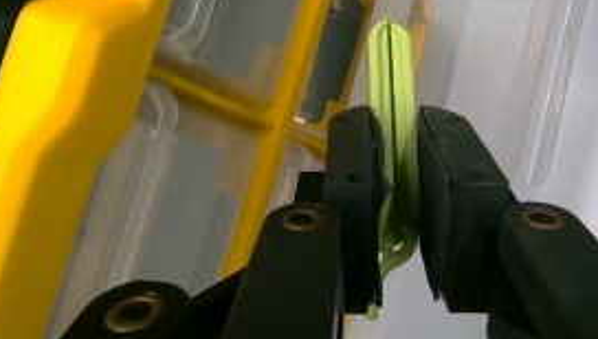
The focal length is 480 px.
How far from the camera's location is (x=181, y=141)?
14.1cm

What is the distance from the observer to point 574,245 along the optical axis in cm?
6.4

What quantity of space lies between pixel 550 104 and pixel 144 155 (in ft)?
0.470

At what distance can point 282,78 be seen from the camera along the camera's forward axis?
0.186 meters

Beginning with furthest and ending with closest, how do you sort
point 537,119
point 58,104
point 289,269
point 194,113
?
point 537,119 > point 194,113 > point 58,104 > point 289,269

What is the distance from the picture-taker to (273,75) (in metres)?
0.179

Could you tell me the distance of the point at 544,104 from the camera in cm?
17.1

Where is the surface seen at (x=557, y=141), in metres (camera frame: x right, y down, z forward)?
(0.194, -0.020, 0.336)

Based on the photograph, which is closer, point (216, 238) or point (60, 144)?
point (60, 144)

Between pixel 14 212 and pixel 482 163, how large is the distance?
0.082 m

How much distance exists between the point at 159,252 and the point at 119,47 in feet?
0.235

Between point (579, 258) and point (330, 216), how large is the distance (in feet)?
0.119

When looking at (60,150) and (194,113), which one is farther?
(194,113)

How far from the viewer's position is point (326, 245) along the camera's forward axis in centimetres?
6.9

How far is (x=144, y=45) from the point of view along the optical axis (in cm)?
9.9

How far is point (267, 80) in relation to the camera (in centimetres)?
17.5

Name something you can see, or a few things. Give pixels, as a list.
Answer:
- clear drawer [528, 5]

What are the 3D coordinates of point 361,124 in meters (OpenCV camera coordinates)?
(0.013, -0.009, 0.096)
